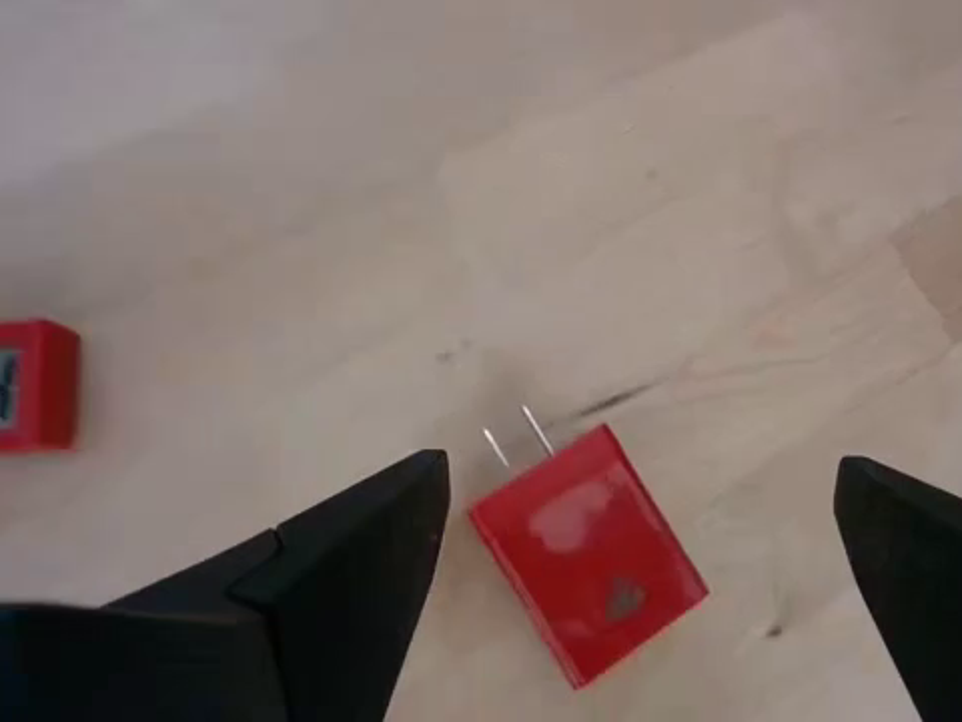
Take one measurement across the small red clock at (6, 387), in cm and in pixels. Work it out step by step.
Physical size ~ 3.4 cm
Endpoints: (6, 323), (6, 452)
Size in the image = 452 - 323 = 129 px
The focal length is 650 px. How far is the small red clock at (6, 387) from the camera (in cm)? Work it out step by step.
Depth = focal length * physical size / size in the image = 650 * 3.4 / 129 = 17.1 cm
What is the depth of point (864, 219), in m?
0.241
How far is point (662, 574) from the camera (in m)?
0.174
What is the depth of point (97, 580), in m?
0.173
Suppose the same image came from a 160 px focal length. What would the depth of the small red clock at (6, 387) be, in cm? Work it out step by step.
Depth = focal length * physical size / size in the image = 160 * 3.4 / 129 = 4.2 cm
